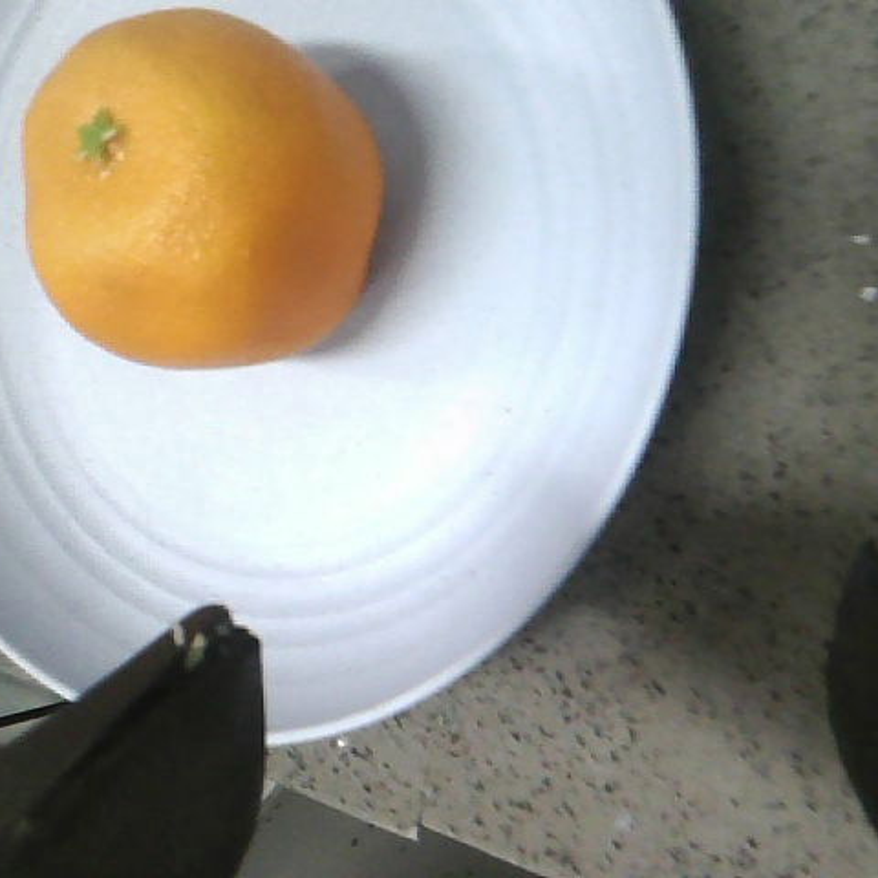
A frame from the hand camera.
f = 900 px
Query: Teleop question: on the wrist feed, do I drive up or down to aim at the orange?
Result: up
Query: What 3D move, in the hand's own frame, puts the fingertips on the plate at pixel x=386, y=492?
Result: 1.4 in left; 0.8 in down; 3.7 in forward
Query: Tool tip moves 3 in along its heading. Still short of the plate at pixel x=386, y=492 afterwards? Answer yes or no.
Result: yes
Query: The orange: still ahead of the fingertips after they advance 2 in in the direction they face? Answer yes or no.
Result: yes
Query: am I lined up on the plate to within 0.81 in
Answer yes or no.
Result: no
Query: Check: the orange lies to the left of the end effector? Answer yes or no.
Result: yes
